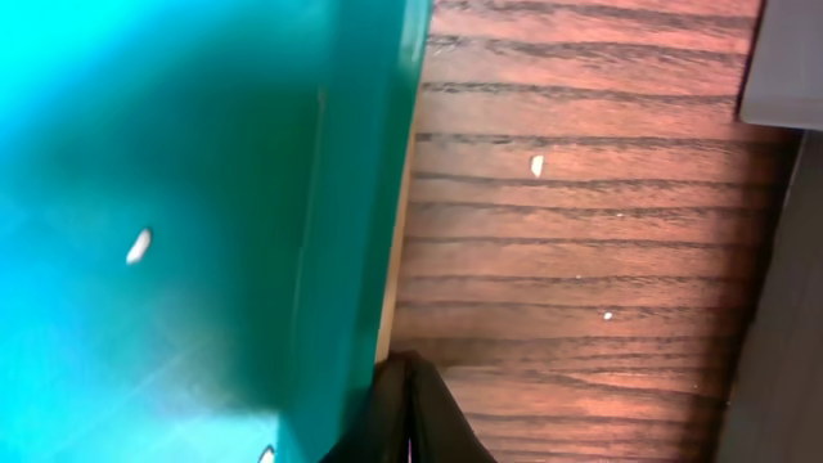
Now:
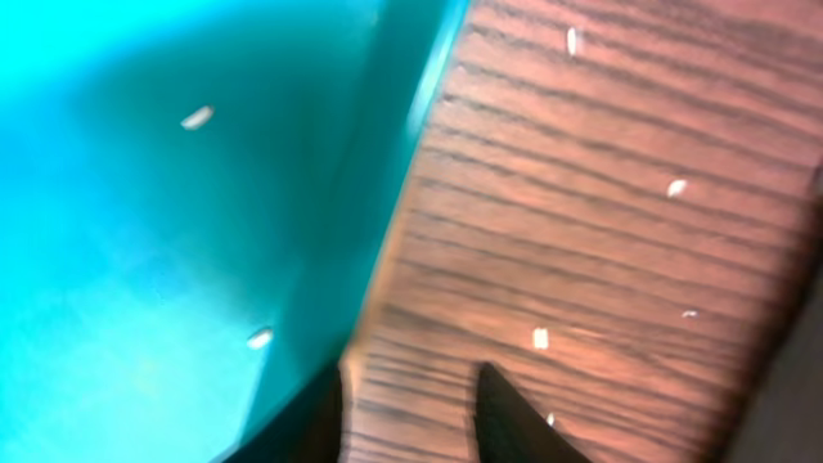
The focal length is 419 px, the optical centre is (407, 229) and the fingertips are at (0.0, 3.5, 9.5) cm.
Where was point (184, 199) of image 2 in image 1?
out of view
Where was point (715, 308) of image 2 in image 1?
[642, 301]
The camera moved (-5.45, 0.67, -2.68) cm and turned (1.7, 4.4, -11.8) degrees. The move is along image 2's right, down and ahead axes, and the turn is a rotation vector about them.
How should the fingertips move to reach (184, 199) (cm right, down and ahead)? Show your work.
Same point in image 1: out of view, so can't triangulate
Depth by eye ≈ 9.7 cm
Right of the camera = (x - centre x) × depth / focal length = (184 - 407) × 9.7 / 419 = -5.2 cm
Down from the camera = (y - centre y) × depth / focal length = (199 - 229) × 9.7 / 419 = -0.7 cm
From the fingertips = (right, down, depth) - fingertips = (-5.2, -0.7, 9.7) - (0.0, 3.5, 9.5) = (-5.2, -4.2, 0.2) cm
Between the fingers? no
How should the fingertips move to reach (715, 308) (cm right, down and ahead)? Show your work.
Same point in image 1: (642, 301)
Lens distortion: small
With the camera's turn undone = (642, 301) rotated by (-1.7, -4.4, 11.8) degrees = (583, 353)
Disparity in x = 583 - 715 = -132 px
Pixels from centre = 583 - 407 = 176 px
Depth = (focal length × move right - pixels from centre × move ahead) / disparity = (419 × (-5.45) - 176 × (-2.68)) / (-132) = (-2283.55 - (-471.68)) / (-132) = -1811.87 / (-132) = 13.7 cm
Right of the camera = (x - centre x) × depth / focal length = (715 - 407) × 13.7 / 419 = 10.1 cm
Down from the camera = (y - centre y) × depth / focal length = (308 - 229) × 13.7 / 419 = 2.6 cm
From the fingertips = (right, down, depth) - fingertips = (10.1, 2.6, 13.7) - (0.0, 3.5, 9.5) = (10.1, -0.9, 4.2) cm
Between the fingers? no
